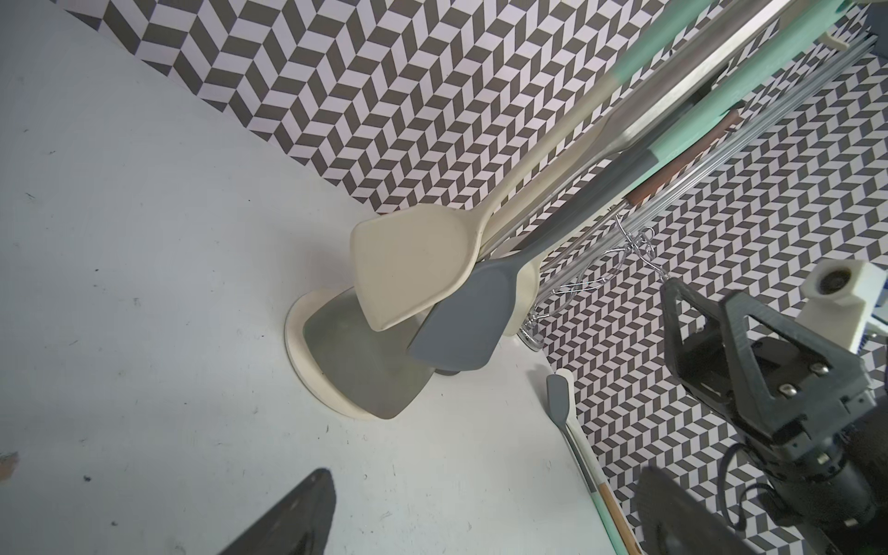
From where the picture was taken, the cream spatula located at (x=408, y=269) is about 21.4 centimetres away.
You point straight at the cream spatula located at (x=408, y=269) after moving 4.3 centimetres to the left and 0.8 centimetres up.
